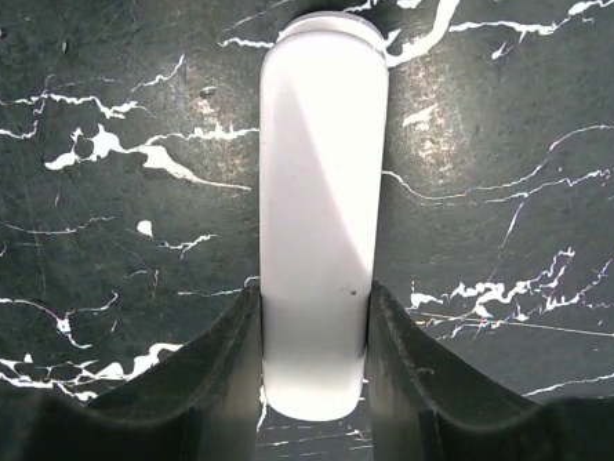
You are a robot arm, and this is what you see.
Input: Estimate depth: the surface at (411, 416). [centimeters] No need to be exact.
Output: I'd say 7 centimetres.
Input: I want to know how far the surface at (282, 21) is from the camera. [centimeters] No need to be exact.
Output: That's 15 centimetres.
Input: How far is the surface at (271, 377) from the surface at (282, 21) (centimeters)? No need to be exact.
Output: roughly 10 centimetres
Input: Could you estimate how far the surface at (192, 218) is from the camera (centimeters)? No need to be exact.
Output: 18 centimetres or so.
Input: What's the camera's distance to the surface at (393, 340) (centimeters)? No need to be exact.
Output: About 10 centimetres from the camera.
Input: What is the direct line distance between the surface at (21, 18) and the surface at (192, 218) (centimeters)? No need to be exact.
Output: 7 centimetres or so.
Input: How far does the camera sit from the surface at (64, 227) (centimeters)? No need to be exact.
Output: Looks like 18 centimetres.
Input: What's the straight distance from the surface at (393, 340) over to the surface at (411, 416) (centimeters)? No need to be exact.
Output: approx 3 centimetres
